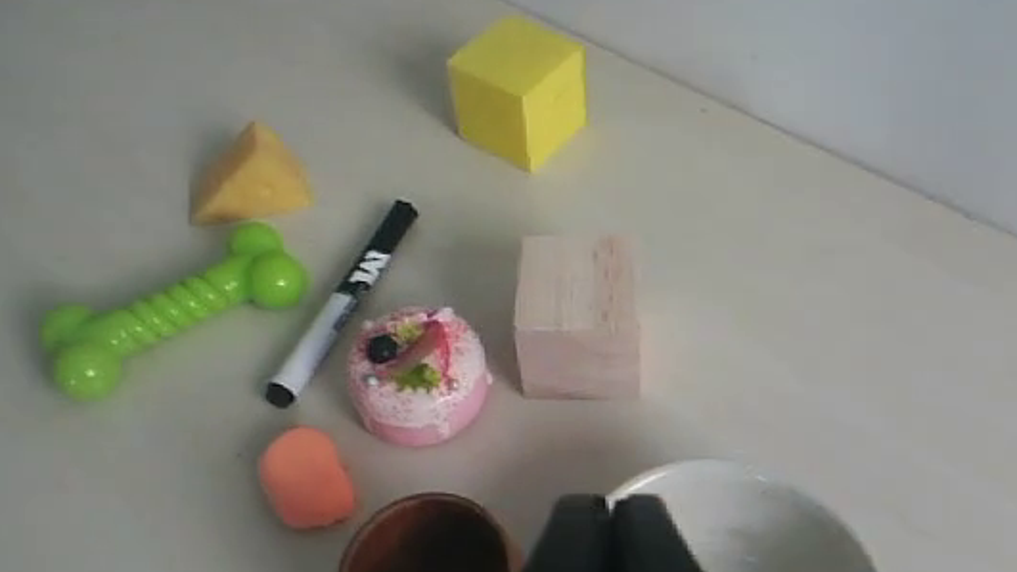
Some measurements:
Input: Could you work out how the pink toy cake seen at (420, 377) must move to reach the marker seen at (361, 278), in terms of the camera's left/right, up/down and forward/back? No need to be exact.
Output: left 5 cm, up 5 cm, forward 9 cm
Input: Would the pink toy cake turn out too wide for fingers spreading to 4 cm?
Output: yep
